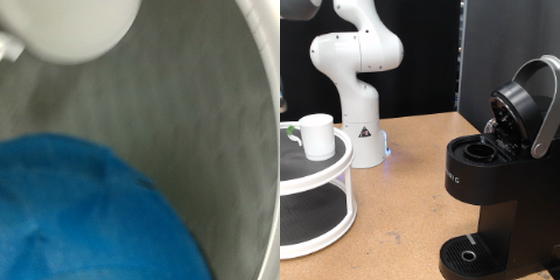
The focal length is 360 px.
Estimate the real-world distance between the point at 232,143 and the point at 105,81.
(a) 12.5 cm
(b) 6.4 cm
(b) 6.4 cm
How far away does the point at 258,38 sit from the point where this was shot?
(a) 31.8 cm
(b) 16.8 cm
(b) 16.8 cm
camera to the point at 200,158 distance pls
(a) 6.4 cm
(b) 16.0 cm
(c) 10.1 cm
(b) 16.0 cm
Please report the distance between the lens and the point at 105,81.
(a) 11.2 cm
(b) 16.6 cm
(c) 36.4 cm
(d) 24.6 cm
(b) 16.6 cm
